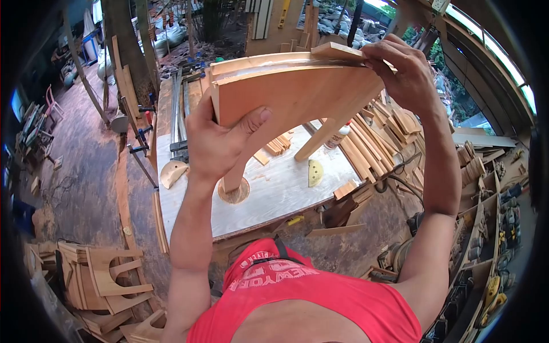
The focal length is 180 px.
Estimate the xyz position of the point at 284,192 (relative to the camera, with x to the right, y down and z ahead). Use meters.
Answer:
(0.037, 0.090, 0.660)

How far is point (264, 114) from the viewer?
0.200 metres

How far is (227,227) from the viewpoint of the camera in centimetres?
55.4

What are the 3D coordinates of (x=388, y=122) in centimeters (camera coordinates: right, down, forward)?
(69.5, -27.9, 88.3)

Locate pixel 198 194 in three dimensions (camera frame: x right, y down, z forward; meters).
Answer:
(-0.102, 0.035, 0.218)

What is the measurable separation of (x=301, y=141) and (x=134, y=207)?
1.621 meters

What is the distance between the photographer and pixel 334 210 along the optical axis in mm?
1190

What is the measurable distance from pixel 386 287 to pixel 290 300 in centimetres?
14.1

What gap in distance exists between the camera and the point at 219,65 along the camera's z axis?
0.139 meters

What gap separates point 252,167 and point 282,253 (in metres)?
0.340

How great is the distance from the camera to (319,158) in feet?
2.492

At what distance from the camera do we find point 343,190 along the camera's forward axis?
27.69 inches

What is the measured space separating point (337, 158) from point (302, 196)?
0.263 m

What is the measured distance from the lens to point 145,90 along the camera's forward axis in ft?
5.115

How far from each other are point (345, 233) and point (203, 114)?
63.99 inches

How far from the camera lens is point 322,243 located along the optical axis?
1416 mm

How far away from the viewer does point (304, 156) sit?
68.4 centimetres

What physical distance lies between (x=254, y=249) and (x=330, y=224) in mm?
1014
